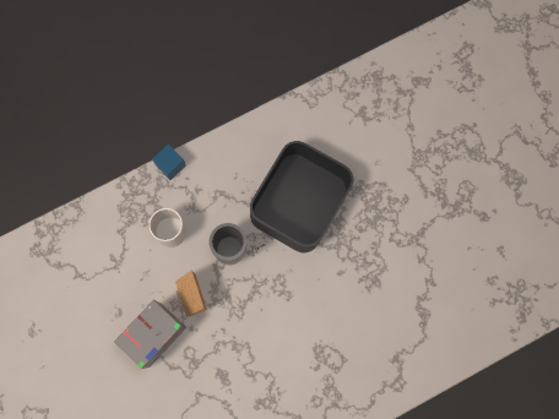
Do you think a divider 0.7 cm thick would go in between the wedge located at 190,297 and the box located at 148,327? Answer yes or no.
Yes.
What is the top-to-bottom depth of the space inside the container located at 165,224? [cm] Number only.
5.3
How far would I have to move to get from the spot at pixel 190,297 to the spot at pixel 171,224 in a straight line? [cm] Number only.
11.8
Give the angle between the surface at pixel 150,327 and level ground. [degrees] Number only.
0
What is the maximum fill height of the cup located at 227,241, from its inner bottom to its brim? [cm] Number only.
7.1
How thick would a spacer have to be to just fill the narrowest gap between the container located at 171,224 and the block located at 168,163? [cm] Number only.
5.6
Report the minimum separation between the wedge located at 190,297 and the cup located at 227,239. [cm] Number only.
3.7
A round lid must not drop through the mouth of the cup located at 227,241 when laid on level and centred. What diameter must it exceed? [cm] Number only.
4.2
